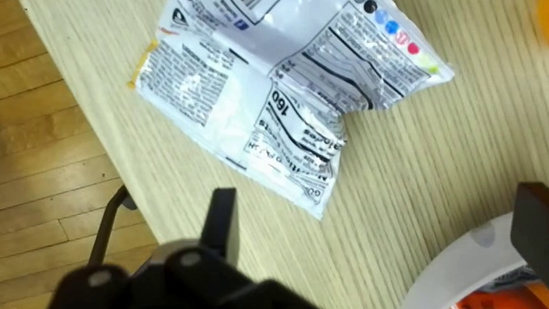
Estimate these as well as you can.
How far does the camera sit from the white packet located at <275, 51>? Answer in cm. Number only. 21.6
Find the depth of pixel <193, 286>. Answer in cm. Number only. 10.2
How much distance separates the camera from the table located at <465, 133>? Answer in cm. Number only. 27.1
Camera distance of the bowl located at <468, 258>? Answer in cm. Number only. 22.5
Judge whether pixel <389, 194> lies more than 20 cm away from the camera. Write 1 for yes and 0 for no. 1
